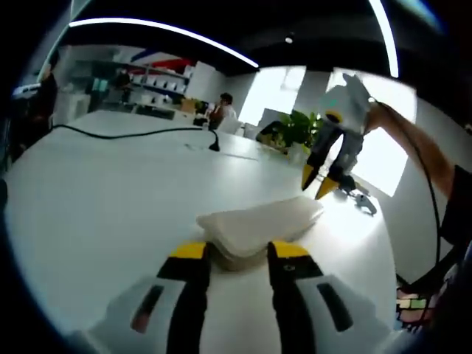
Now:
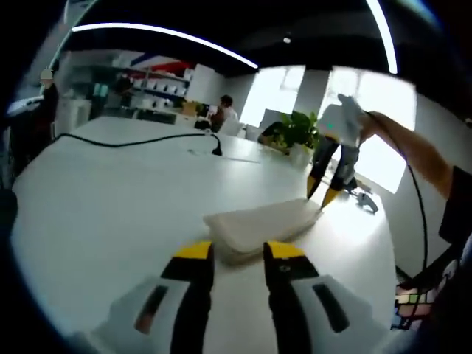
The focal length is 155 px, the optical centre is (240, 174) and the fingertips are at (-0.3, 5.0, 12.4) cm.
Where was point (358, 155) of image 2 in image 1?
[361, 144]
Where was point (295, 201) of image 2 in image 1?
[294, 200]
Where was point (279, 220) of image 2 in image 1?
[278, 220]
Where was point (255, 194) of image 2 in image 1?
[253, 192]
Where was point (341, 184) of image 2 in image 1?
[339, 174]
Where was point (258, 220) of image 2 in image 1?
[256, 220]
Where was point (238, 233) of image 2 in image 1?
[234, 234]
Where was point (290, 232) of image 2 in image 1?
[291, 232]
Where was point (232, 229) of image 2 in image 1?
[228, 230]
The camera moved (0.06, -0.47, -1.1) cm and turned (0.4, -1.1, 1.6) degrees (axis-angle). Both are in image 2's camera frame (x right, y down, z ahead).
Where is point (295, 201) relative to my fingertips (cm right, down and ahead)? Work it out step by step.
Same point in image 1: (294, 200)
Lens distortion: small
Corrected for the turn = (294, 200) rotated by (-0.4, 1.1, -1.6) degrees = (298, 200)
Shift in x = 298 - 295 = 3 px, too small to triangulate
Depth ≈ 25.2 cm
Right of the camera ≈ 9.5 cm
Down from the camera ≈ 4.6 cm
From the fingertips = (right, down, depth) - fingertips = (9.5, 4.6, 25.2) - (-0.3, 5.0, 12.4) = (9.8, -0.4, 12.8) cm
If I closed now, would that point be between the fingertips? no
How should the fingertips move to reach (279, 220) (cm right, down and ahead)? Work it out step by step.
Same point in image 1: (278, 220)
Lens distortion: small
Corrected for the turn = (278, 220) rotated by (-0.4, 1.1, -1.6) degrees = (283, 220)
Shift in x = 283 - 279 = 4 px, too small to triangulate
Depth ≈ 18.0 cm
Right of the camera ≈ 4.8 cm
Down from the camera ≈ 5.7 cm
From the fingertips = (right, down, depth) - fingertips = (4.8, 5.7, 18.0) - (-0.3, 5.0, 12.4) = (5.1, 0.7, 5.6) cm
If I closed now, would that point be between the fingertips? no
